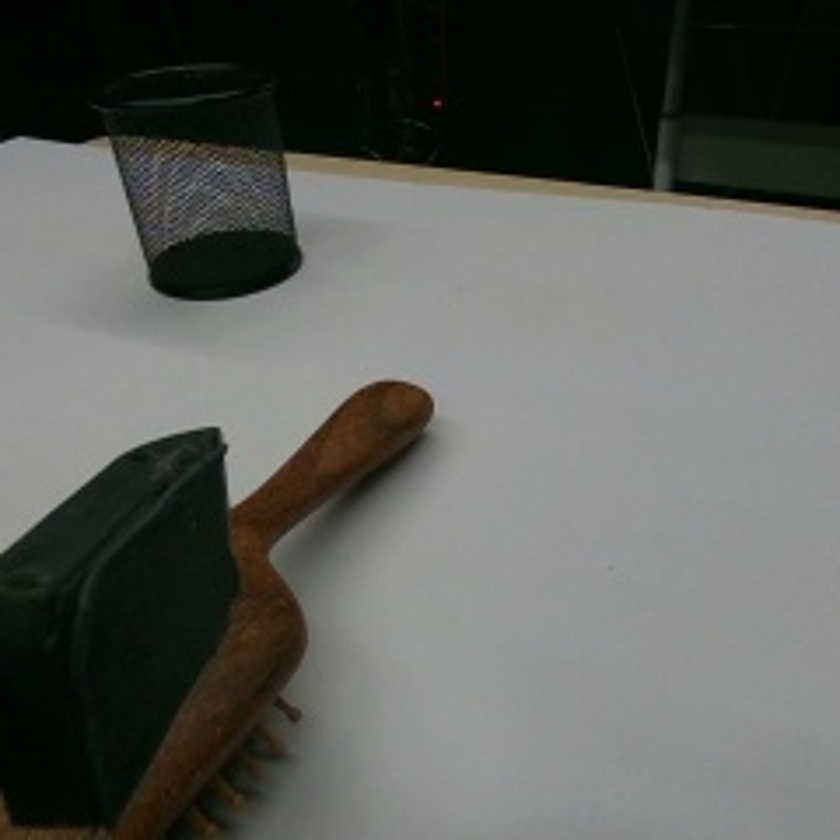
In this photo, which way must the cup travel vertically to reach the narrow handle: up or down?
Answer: down
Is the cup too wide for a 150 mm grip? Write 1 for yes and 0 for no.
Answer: 0
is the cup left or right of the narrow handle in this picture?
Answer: left
